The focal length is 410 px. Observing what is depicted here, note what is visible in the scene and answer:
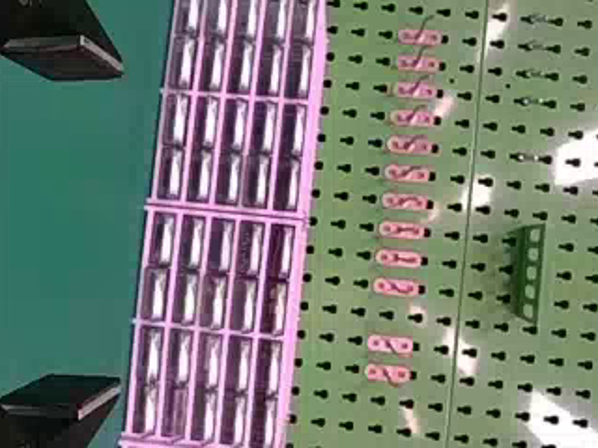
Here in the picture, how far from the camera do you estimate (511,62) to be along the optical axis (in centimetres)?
69.6

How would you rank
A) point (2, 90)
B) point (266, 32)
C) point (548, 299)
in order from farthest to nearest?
point (548, 299), point (266, 32), point (2, 90)

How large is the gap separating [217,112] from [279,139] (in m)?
0.096

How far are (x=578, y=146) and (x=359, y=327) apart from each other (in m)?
0.497

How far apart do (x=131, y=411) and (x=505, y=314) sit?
24.00 inches

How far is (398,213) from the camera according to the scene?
700mm

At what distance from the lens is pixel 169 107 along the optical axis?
1.915 ft

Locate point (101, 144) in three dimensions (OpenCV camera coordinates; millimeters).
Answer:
(-227, -92, 476)

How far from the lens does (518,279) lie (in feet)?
2.179

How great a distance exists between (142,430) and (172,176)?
14.16 inches

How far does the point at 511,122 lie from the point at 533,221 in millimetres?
178

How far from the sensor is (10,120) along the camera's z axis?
1.168 ft

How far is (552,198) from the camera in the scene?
67.8 centimetres

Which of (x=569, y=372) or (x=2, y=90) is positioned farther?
(x=569, y=372)

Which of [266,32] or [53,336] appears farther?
[266,32]

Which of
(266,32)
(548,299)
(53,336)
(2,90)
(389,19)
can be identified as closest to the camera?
(2,90)

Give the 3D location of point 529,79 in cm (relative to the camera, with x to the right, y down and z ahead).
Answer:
(40.8, -25.6, 69.1)

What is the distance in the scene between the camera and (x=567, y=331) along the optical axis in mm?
664

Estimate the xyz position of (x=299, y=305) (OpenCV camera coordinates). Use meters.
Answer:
(0.002, 0.141, 0.697)

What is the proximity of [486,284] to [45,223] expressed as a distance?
2.120ft

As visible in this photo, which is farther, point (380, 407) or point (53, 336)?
point (380, 407)

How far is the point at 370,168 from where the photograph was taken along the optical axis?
2.330ft

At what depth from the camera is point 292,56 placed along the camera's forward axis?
1.886 ft
